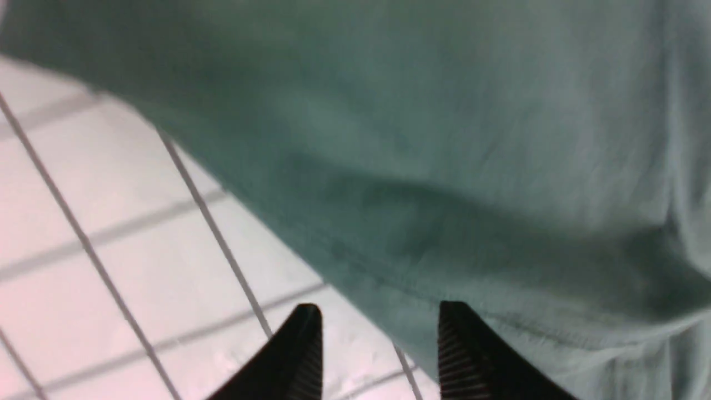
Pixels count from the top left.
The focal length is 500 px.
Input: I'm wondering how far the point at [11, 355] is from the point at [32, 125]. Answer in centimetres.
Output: 8.8 cm
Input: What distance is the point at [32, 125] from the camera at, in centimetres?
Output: 17.0 cm
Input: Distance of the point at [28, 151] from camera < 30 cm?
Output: yes
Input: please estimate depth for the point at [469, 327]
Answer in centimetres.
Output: 10.0 cm
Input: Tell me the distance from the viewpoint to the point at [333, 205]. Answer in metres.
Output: 0.179 m
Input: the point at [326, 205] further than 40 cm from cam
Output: no
